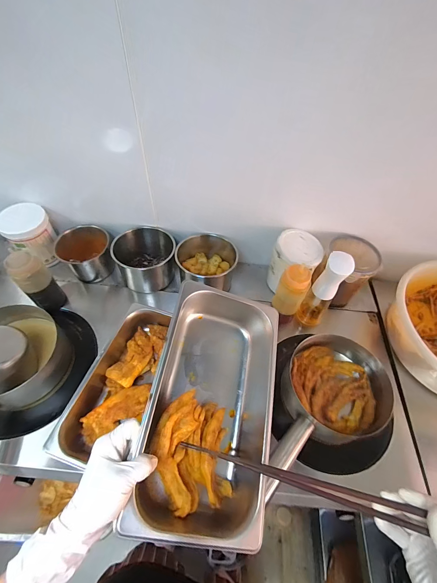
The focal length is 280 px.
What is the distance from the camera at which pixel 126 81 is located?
0.954 m

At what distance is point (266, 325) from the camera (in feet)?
1.554

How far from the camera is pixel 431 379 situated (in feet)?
1.954

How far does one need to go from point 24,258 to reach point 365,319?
83.4 cm

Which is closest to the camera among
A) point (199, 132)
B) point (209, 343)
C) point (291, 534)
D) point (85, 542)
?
point (85, 542)

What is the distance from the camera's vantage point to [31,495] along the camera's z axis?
2.257ft

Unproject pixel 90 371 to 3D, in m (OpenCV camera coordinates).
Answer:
(-0.257, 0.161, 0.552)

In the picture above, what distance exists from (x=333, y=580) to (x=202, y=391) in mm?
988

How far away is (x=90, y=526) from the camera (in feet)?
0.909

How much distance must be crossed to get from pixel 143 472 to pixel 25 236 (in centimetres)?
63.7

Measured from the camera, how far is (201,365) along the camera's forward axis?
46.0cm

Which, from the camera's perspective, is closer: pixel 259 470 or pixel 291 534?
pixel 259 470

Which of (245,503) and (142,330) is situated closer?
(245,503)

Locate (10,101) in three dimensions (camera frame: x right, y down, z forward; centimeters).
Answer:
(-74.0, -67.6, 97.9)

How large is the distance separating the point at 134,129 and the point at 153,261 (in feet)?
1.699

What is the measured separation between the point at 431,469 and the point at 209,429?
0.513 m

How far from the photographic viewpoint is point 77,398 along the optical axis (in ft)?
1.708

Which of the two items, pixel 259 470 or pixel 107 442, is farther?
pixel 259 470

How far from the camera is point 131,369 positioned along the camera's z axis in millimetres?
574

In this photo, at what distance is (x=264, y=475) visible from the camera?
0.366 metres

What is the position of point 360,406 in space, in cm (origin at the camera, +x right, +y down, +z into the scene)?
(30.0, 24.2, 58.0)

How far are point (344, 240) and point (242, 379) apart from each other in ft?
1.489

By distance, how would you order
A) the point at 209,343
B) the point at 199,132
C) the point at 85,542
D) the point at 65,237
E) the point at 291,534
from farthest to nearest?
the point at 199,132, the point at 291,534, the point at 65,237, the point at 209,343, the point at 85,542
